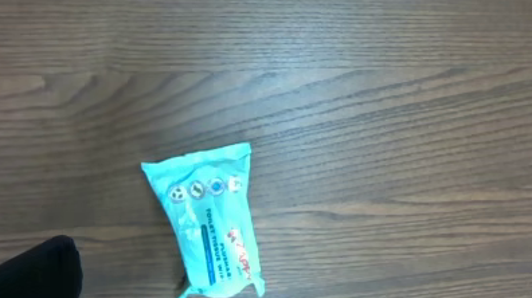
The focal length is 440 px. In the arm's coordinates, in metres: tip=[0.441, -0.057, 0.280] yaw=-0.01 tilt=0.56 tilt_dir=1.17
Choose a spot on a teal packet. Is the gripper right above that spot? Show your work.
Teal packet: at (199, 180)
Where the gripper would land: (225, 167)
Gap right in the picture ≈ -0.021 m
Gap up in the picture ≈ -0.011 m
Picture right, in the arm's axes = (cos(yaw), sin(yaw)) = (cos(-0.01), sin(-0.01)) = (1.000, -0.010)
Picture up, in the arm's axes = (-sin(yaw), cos(yaw)) = (0.010, 1.000)
Move = gap right × picture right + gap up × picture up = -0.021 × (1.000, -0.010) + (-0.011) × (0.010, 1.000) = (-0.021, -0.011) m
Target = tip + move = (0.441, -0.057) + (-0.021, -0.011) = (0.420, -0.068) m
Distance to move = √((-0.021)² + (-0.011)²) = 0.024 m
Lined up (within 0.02 m)? 0.024 ≥ 0.02, so no
